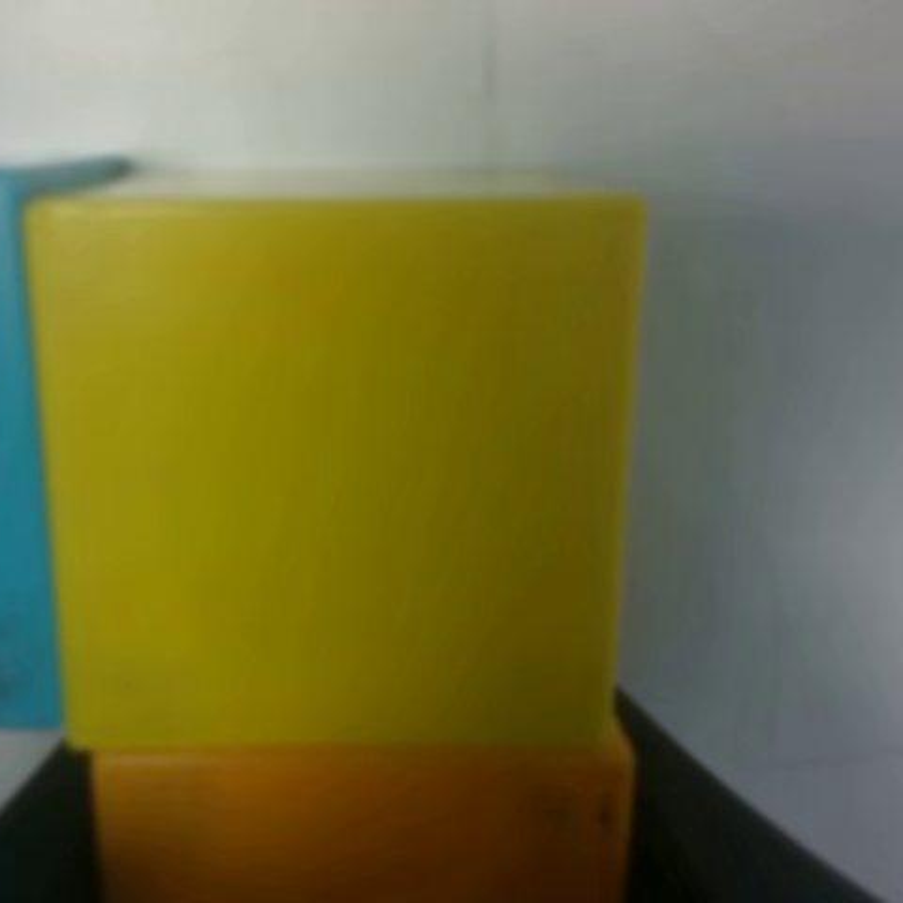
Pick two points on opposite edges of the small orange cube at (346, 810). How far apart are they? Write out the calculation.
Real size: about 4.0 cm
Endpoints: (95, 810), (631, 810)
Size in the image = 631 - 95 = 536 px
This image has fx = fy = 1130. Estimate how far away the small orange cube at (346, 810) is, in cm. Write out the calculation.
Depth = focal length * real size / size in the image = 1130 * 4.0 / 536 = 8.4 cm
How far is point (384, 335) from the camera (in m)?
0.074
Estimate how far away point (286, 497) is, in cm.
7.7
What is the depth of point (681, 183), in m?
0.112
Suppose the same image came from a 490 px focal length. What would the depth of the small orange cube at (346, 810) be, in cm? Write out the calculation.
Depth = focal length * real size / size in the image = 490 * 4.0 / 536 = 3.7 cm
